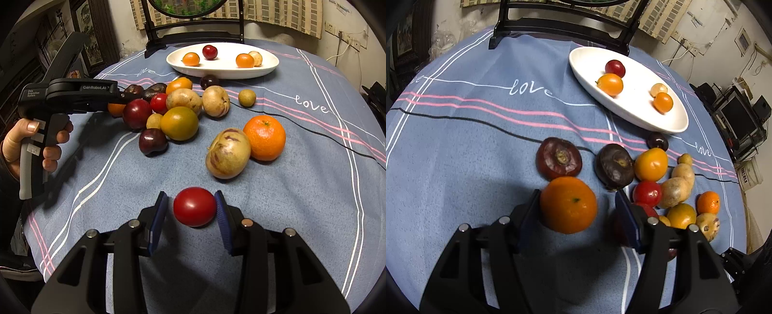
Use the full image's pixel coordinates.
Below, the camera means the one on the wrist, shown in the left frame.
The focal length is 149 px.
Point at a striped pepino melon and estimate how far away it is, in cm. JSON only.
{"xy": [228, 153], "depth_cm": 10.9}
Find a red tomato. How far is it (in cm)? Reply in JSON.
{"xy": [194, 207], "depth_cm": 10.0}
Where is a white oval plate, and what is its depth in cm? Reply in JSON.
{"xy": [270, 66], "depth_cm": 20.1}
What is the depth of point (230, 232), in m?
0.07
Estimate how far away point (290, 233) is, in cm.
6.1
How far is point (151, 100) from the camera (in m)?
0.20
